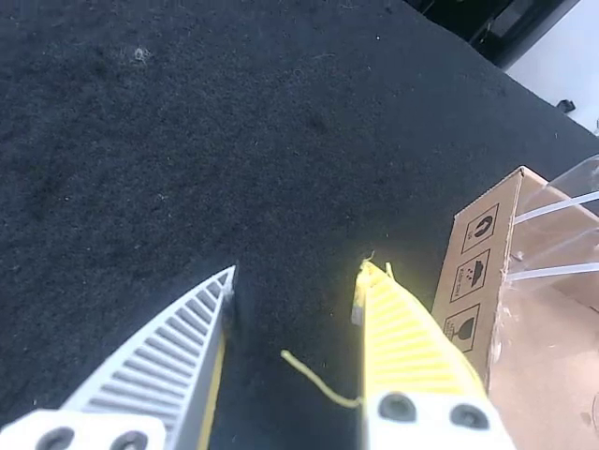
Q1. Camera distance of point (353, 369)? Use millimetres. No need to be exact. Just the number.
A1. 183

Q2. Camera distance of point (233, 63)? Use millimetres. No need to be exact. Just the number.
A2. 241

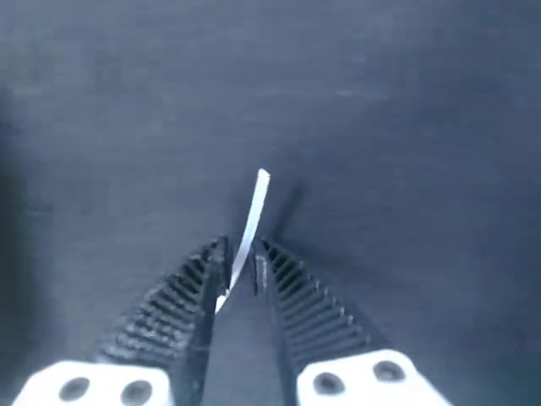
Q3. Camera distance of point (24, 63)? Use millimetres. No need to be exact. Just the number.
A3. 123

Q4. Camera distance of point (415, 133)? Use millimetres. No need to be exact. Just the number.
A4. 121

